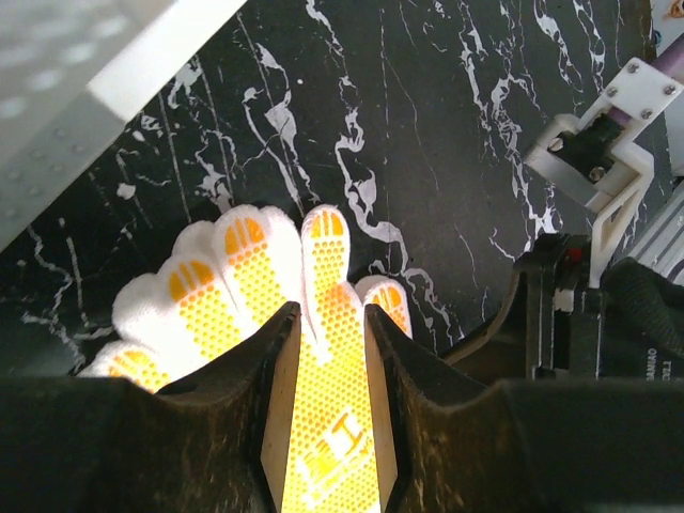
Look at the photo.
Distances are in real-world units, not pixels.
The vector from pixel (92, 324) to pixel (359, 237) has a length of 13.8 cm.
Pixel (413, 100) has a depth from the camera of 25.0 cm.
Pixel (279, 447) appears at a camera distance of 9.4 cm.
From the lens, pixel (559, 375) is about 18.2 cm away.
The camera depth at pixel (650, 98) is 15.7 cm.
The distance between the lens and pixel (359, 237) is 23.8 cm.
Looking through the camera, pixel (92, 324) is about 17.0 cm away.
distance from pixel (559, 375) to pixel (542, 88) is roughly 23.7 cm
